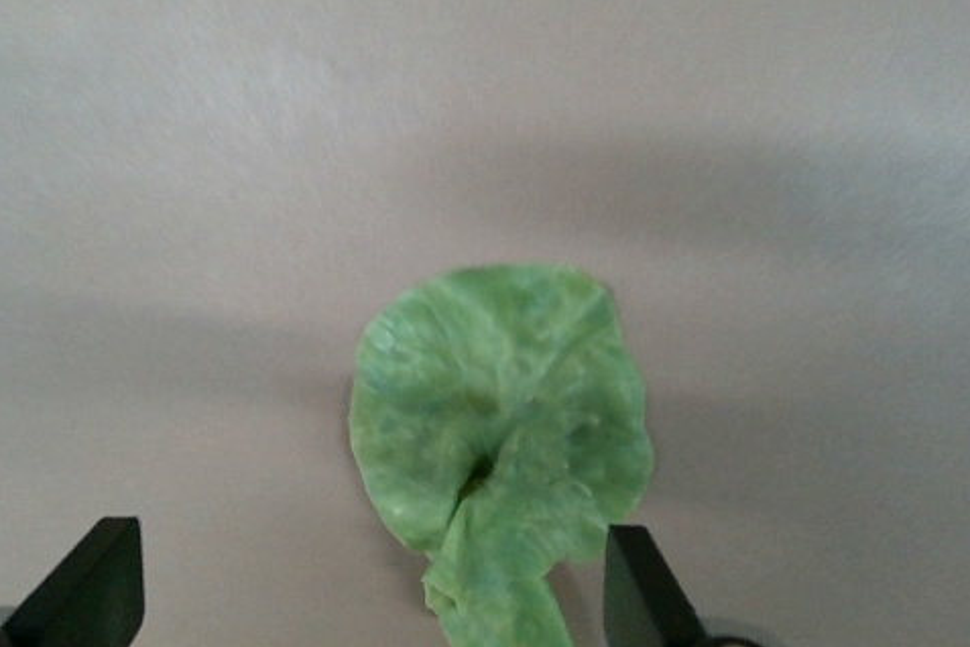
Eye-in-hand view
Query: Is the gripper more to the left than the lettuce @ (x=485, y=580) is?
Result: yes
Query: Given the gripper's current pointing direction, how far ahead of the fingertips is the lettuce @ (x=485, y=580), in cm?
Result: about 9.7 centimetres
